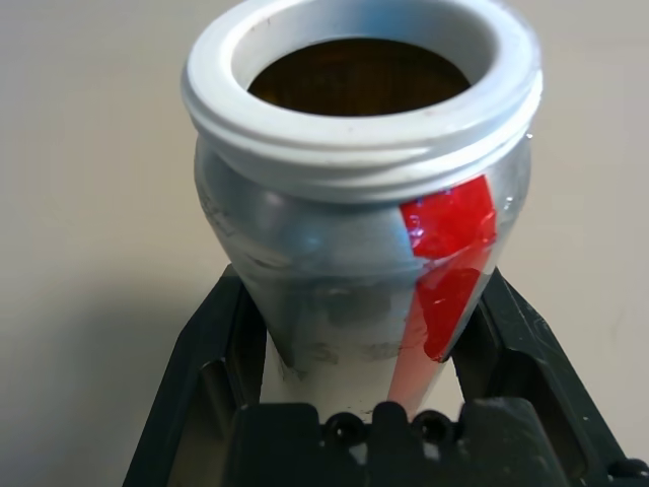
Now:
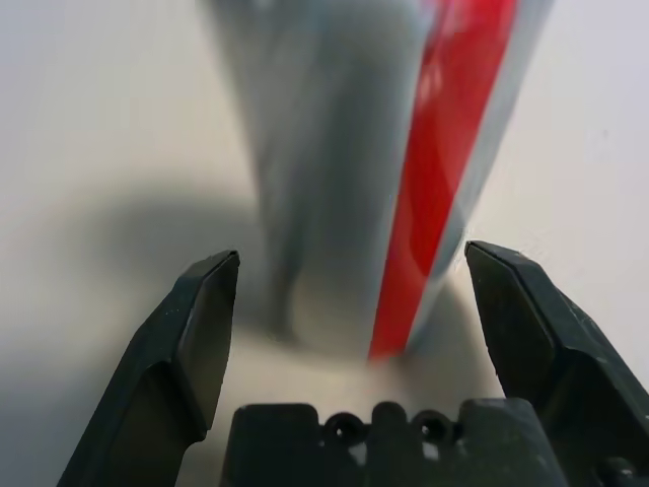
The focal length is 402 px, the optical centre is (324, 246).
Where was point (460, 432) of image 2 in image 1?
on the gripper
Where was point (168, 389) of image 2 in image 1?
on the gripper
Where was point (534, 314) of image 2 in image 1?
on the gripper
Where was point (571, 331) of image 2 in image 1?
on the gripper
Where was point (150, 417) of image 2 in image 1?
on the gripper
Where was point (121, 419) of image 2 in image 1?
on the gripper
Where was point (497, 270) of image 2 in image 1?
on the gripper
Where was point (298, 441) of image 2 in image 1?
on the gripper
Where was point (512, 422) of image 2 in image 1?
on the gripper
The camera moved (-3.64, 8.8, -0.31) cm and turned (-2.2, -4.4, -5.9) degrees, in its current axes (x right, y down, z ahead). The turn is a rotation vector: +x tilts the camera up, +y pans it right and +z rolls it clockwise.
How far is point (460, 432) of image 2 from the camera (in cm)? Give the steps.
Match in image 1: it moves with the camera, so can't triangulate
Depth: about 6.1 cm
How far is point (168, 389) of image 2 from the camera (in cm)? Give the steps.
Match in image 1: it moves with the camera, so can't triangulate
Depth: about 7.6 cm
